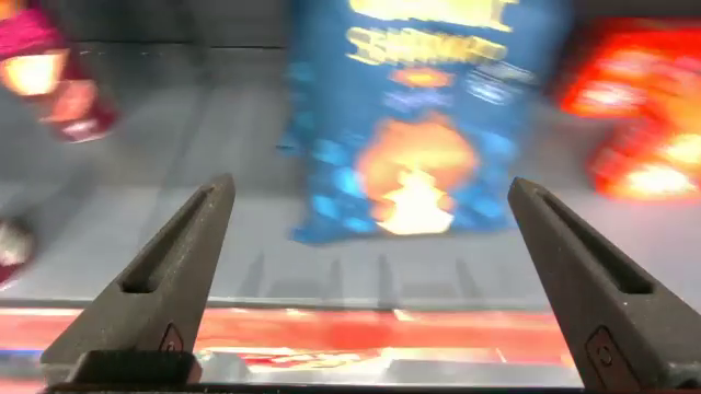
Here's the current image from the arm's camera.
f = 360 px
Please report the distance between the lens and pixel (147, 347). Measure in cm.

6.7 centimetres

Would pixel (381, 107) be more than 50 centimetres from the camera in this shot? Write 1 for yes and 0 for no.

0

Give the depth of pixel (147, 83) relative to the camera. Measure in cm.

46.3 centimetres

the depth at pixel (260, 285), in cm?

30.4 centimetres

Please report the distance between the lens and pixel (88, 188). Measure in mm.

367 millimetres

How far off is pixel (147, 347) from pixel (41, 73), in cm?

39.6 centimetres

